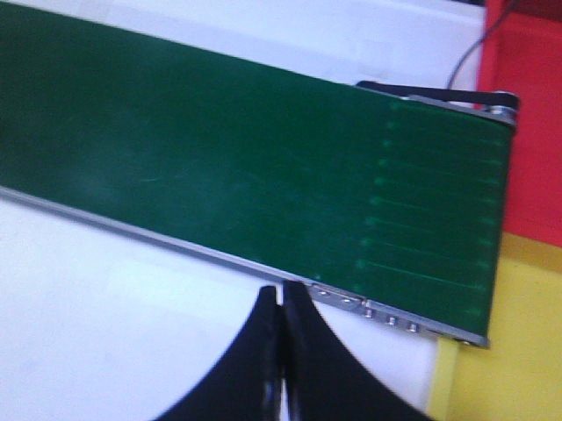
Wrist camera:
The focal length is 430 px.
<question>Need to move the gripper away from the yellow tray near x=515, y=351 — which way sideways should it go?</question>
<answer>Left.</answer>
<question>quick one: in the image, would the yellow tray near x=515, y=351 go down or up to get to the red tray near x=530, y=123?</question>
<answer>Up.</answer>
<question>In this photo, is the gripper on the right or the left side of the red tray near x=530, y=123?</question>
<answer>Left.</answer>
